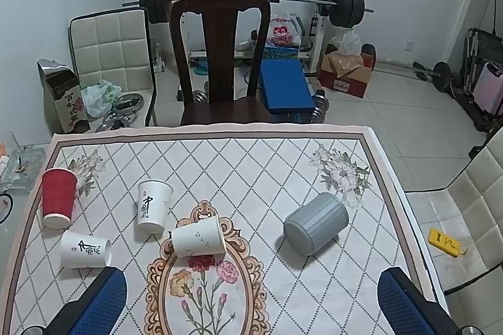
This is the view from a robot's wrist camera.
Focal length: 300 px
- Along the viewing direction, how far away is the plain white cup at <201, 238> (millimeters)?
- It's about 504 millimeters away.
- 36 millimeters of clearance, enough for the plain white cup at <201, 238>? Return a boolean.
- False
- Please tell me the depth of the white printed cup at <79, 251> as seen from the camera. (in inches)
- It's about 18.4 inches away.
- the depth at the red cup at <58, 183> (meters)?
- I'd say 0.540 meters.
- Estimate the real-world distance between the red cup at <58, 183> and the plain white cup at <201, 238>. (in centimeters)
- 33.8 centimeters or so.
